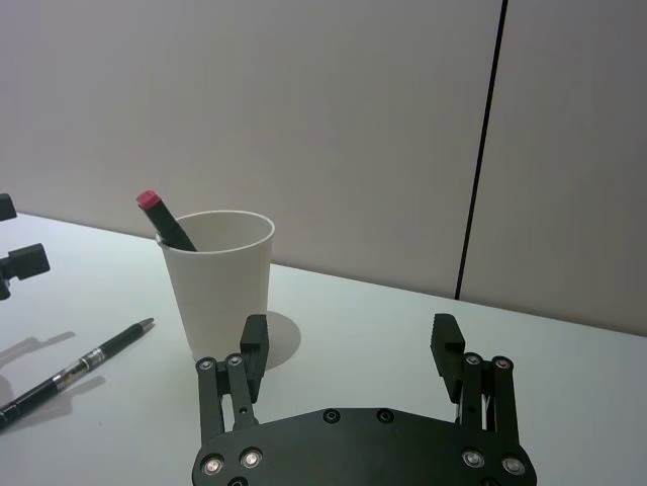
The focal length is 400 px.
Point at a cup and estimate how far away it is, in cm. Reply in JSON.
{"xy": [218, 280], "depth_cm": 28.0}
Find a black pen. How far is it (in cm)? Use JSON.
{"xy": [16, 409], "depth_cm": 27.5}
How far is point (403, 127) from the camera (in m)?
0.392
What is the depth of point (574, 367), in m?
0.341
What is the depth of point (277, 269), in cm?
50.1
